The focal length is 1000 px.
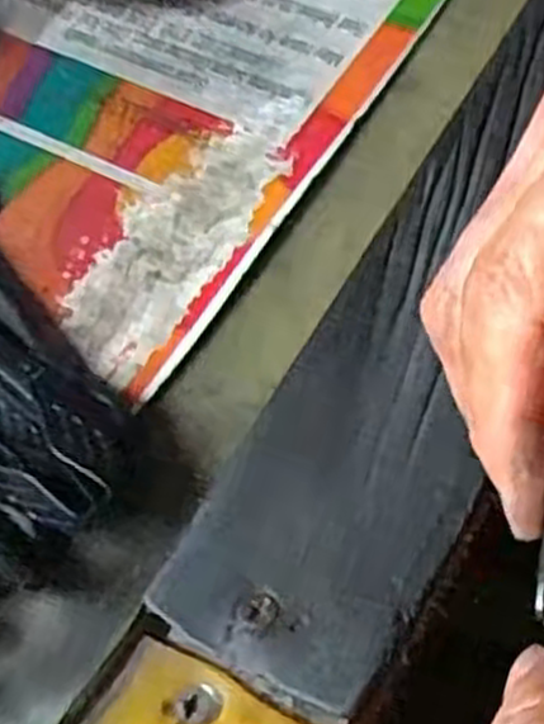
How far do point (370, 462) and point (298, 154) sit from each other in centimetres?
9.6

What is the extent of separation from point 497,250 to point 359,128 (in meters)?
0.118

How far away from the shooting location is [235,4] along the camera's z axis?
0.997 feet

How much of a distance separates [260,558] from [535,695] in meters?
0.072

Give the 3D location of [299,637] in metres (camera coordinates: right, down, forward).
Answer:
(0.006, 0.053, 0.199)

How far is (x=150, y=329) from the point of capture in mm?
249

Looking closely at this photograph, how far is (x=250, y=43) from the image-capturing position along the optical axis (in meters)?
0.295

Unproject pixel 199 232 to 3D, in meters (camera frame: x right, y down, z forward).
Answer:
(-0.018, -0.034, 0.261)

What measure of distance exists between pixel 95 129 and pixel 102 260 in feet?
0.157

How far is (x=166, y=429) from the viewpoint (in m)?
0.235

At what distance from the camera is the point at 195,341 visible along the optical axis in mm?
246

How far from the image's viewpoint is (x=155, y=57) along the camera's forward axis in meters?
0.298

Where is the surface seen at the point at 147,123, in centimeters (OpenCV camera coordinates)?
(-3.5, -6.7, 28.5)

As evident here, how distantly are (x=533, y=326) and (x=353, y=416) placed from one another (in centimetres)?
6.6

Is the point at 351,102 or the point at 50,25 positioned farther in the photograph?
the point at 50,25

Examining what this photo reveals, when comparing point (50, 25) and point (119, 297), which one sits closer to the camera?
point (119, 297)

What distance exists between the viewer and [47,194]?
27.9 cm

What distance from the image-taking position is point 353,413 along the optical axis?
0.717ft

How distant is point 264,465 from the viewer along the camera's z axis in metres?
0.217

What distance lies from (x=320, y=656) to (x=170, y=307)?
0.311 feet

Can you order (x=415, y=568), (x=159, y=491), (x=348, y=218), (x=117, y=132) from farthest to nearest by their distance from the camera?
(x=117, y=132)
(x=348, y=218)
(x=159, y=491)
(x=415, y=568)

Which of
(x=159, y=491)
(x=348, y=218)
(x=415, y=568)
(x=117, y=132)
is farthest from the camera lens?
(x=117, y=132)

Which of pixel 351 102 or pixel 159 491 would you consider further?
pixel 351 102
